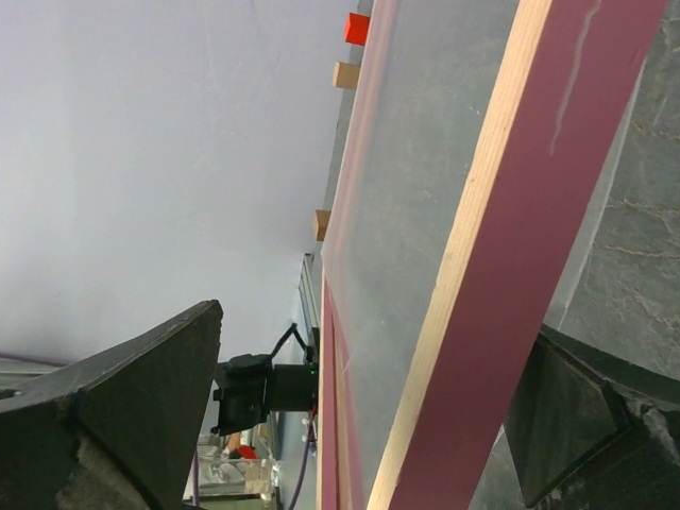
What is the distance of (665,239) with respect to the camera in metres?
0.15

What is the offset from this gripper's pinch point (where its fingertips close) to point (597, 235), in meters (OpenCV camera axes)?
(0.098, -0.025, 0.027)

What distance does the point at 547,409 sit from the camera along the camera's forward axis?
9.7cm

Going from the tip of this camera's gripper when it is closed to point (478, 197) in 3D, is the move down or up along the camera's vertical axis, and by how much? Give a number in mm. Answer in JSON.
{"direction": "up", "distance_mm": 29}

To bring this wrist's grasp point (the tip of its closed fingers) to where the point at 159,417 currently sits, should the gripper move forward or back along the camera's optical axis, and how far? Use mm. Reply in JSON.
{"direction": "back", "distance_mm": 46}

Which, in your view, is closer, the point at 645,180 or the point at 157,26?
the point at 645,180

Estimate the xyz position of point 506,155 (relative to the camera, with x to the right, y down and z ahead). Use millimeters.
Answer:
(31, -18, 84)

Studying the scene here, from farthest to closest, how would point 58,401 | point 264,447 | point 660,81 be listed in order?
point 264,447, point 660,81, point 58,401

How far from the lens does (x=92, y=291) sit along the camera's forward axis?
2.793 ft

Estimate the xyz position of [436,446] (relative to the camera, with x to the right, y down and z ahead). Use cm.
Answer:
(2.2, 4.5, 10.5)

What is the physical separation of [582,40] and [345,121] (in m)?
0.63

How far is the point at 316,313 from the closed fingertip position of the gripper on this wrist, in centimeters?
58.3

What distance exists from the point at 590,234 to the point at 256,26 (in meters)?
0.65

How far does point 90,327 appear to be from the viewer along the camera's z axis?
0.88m

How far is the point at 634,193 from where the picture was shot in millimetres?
162

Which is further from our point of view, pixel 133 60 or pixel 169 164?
pixel 169 164

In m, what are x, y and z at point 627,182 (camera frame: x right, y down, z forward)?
(0.106, -0.027, 0.165)

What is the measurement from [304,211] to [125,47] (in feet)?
1.23

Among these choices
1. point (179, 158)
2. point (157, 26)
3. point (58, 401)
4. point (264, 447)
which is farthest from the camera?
point (264, 447)

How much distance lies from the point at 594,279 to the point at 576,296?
0.01m

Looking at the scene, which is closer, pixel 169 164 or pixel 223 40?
pixel 223 40

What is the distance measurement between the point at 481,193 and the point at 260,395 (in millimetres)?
539

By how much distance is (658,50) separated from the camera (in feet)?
0.51

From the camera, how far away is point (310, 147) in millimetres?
788

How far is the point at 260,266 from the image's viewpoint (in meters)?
0.88

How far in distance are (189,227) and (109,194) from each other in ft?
0.45

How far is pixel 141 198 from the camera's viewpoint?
788 mm
